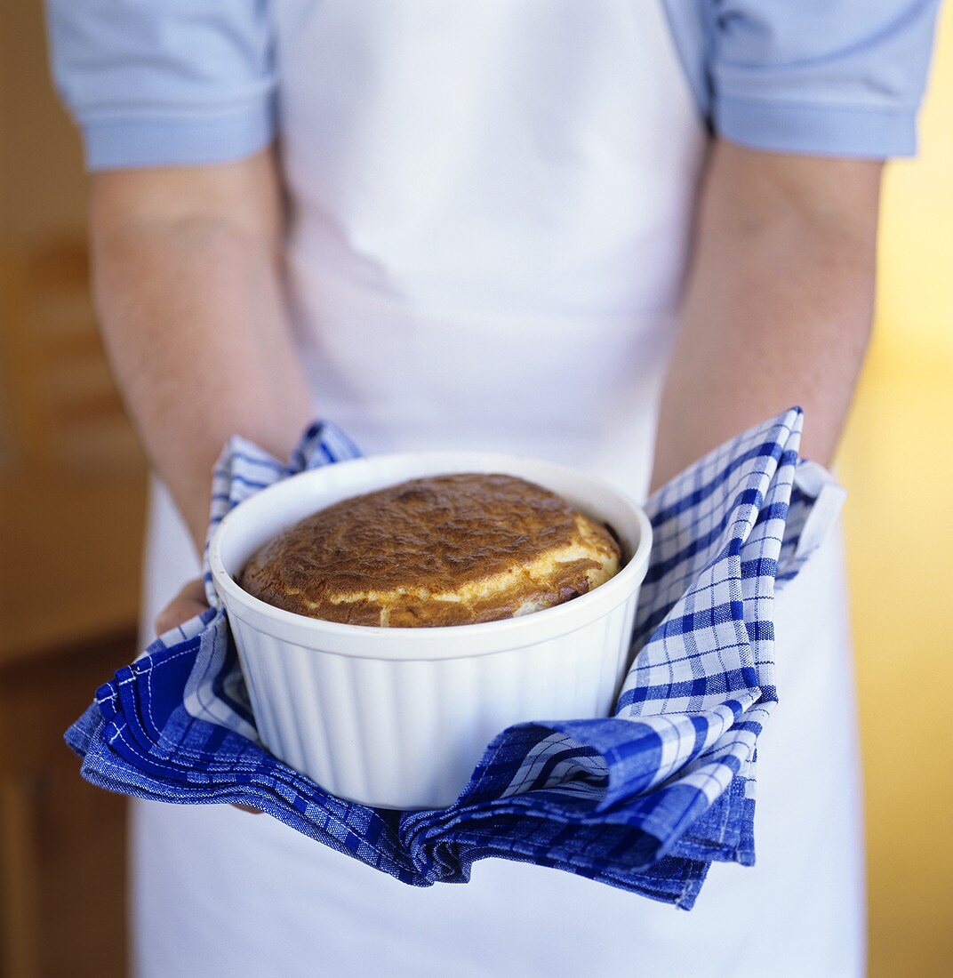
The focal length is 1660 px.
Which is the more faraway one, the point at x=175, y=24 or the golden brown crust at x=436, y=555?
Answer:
The point at x=175, y=24.
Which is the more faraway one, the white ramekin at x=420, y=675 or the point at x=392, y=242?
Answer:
The point at x=392, y=242.
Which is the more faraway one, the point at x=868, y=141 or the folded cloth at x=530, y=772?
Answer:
The point at x=868, y=141.
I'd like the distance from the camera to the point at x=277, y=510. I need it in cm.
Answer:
80.1 cm.
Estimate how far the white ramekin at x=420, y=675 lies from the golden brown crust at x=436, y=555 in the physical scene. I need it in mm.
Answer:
61 mm.
